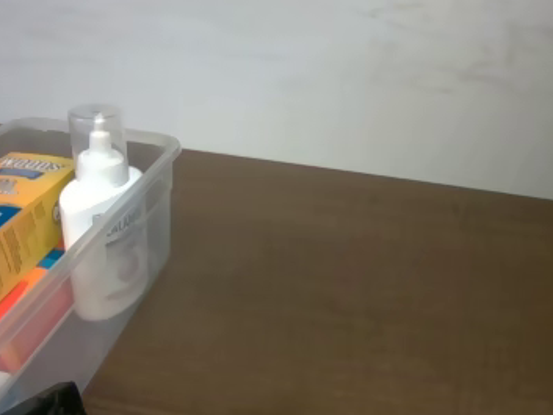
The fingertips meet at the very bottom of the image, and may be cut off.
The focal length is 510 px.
Straight-line range from the fingertips to the bottle located at 108,274: 0.249 metres.
In the left-right direction, the container located at 63,343 is displaced from the claw by 0.142 metres to the left.
The approach-axis offset between the TCP and the container located at 63,343 is 0.144 metres.
